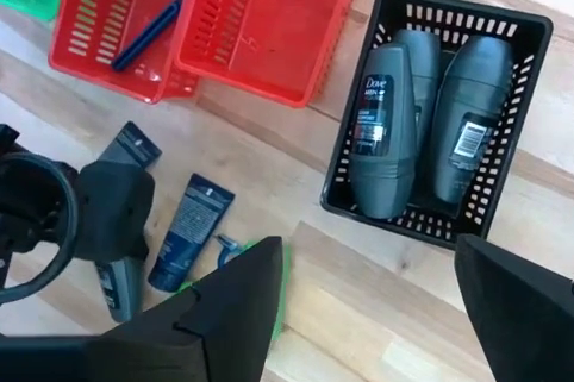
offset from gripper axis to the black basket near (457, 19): 7 centimeters to the right, 7 centimeters up
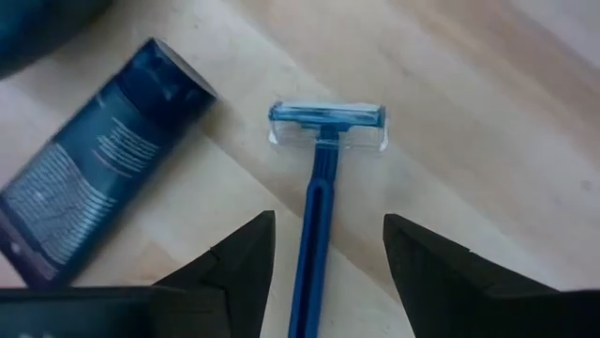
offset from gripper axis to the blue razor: 0 centimeters to the right, 3 centimeters up
